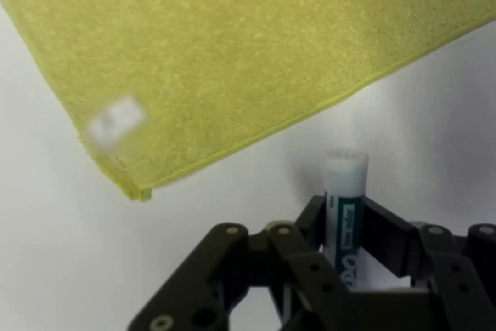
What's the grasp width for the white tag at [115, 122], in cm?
2.2 centimeters

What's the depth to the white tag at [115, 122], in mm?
199 millimeters

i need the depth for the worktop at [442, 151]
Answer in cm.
21.4 centimeters

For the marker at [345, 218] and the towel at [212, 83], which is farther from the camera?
the towel

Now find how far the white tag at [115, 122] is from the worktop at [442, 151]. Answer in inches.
7.9 inches

